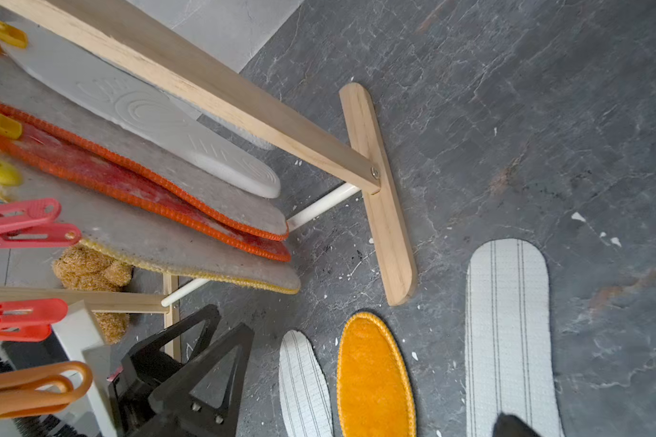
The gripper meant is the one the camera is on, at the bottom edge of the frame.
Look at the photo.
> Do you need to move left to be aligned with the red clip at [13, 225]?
yes
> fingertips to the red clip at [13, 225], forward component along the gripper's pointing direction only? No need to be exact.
8 cm
